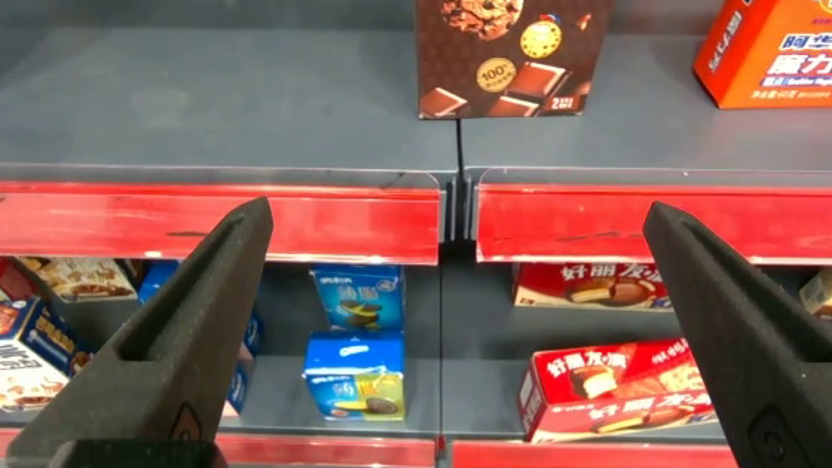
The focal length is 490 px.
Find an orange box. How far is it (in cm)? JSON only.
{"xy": [804, 46], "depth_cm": 23.8}
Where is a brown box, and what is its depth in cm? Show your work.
Pixel: (510, 15)
Edge pixels: (418, 40), (602, 40)
Span in pixels = 602 - 418 = 184 px
Actual span ~ 8.7 cm
Distance from the camera = focal length * actual span / span in pixels = 490 * 8.7 / 184 = 23.2 cm
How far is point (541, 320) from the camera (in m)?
0.634
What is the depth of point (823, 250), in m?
0.239
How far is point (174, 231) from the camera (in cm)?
25.3
